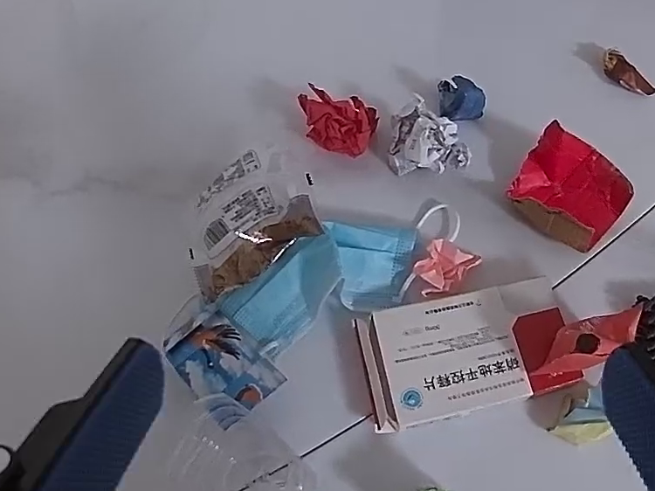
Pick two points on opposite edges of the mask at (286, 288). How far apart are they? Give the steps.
True size ≈ 4.8 cm
Endpoints: (270, 267), (312, 323)
Apparent size = sqrt((312 - 270)^2 + (323 - 267)^2) = 70 px
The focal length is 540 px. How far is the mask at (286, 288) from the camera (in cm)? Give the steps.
Distance = focal length * true size / apparent size = 540 * 4.8 / 70 = 37.0 cm
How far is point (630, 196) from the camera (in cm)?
39.8
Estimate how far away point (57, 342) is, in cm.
34.6
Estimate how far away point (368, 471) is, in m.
0.311
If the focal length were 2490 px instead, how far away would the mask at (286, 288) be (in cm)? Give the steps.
Distance = focal length * true size / apparent size = 2490 * 4.8 / 70 = 170.7 cm
